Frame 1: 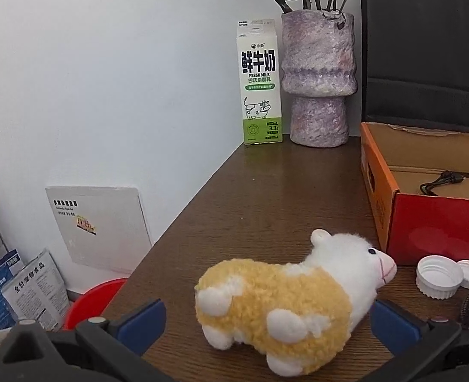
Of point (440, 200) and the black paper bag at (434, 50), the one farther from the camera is the black paper bag at (434, 50).
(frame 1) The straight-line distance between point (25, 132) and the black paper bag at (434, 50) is 1171 millimeters.
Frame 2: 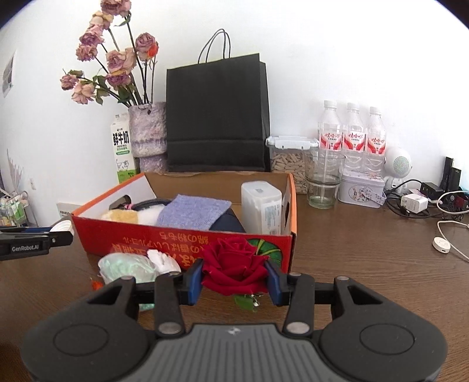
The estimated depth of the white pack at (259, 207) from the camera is 274 millimeters.
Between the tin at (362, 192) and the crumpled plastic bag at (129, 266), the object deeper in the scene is the tin.
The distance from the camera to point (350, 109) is 442 millimeters.
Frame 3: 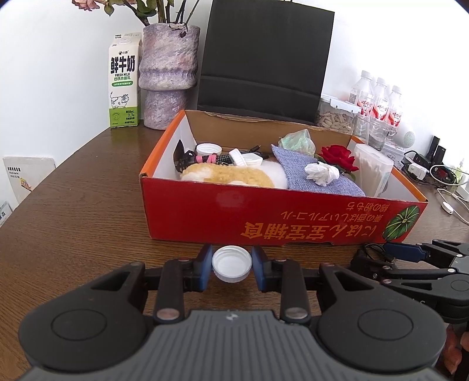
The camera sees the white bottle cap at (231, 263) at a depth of 131 millimeters.
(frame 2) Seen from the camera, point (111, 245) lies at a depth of 273 millimeters.
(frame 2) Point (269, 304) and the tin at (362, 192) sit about 345 millimeters from each other.
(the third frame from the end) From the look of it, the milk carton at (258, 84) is 551 millimeters from the camera.
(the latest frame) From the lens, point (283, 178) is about 235 millimeters away.
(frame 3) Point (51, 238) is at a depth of 174 millimeters.
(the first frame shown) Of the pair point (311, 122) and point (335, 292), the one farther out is point (311, 122).
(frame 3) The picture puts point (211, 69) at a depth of 390 millimeters.
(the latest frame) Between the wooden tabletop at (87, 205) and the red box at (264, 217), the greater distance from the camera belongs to the wooden tabletop.
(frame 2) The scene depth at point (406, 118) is 419 millimeters.
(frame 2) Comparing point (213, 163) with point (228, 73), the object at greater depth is point (213, 163).
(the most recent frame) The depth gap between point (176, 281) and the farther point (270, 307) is 80 millimeters.
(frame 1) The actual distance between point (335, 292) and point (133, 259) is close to 938 millimeters.
